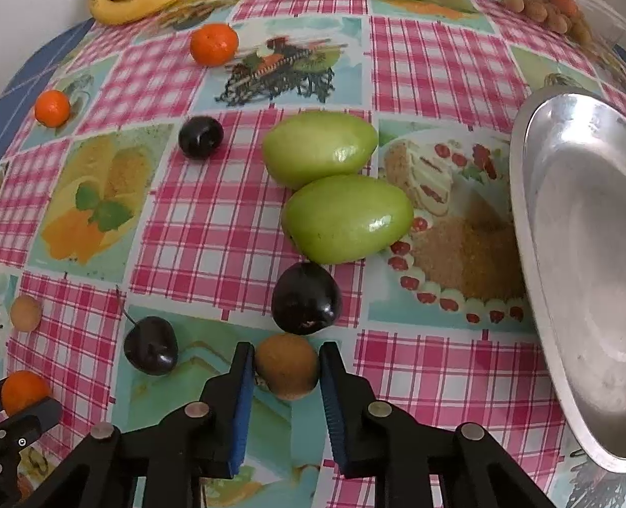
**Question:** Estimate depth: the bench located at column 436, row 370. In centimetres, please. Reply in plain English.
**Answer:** Depth: 12 cm.

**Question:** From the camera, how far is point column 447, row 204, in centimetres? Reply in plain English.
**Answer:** That's 15 cm.

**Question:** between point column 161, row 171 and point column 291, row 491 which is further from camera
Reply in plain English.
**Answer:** Looks like point column 161, row 171.

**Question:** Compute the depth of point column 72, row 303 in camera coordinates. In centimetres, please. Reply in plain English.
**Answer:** That's 15 cm.

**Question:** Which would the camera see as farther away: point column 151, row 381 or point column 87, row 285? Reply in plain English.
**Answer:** Probably point column 87, row 285.

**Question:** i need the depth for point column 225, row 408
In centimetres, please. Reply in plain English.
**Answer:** Its depth is about 7 cm.

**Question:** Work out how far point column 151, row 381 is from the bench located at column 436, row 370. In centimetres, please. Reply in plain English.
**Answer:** 14 cm or so.

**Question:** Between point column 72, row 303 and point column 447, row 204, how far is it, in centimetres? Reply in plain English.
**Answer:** Straight line: 23 cm.

